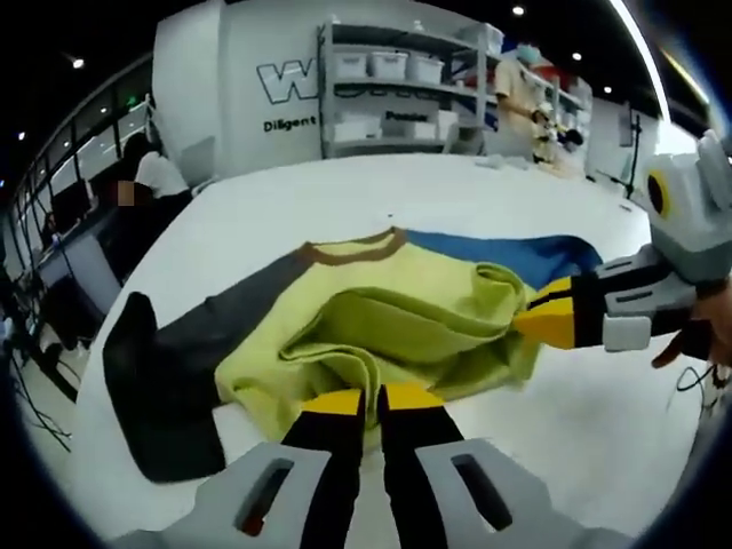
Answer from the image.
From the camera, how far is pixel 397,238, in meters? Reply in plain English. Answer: The camera is 0.310 meters from pixel 397,238.
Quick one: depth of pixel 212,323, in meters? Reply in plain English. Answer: 0.201 meters or so.
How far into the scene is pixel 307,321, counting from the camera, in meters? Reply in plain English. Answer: Somewhere near 0.203 meters.
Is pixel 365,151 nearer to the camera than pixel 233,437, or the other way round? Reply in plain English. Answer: pixel 233,437
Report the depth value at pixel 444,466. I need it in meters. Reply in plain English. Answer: 0.046 meters, roughly.
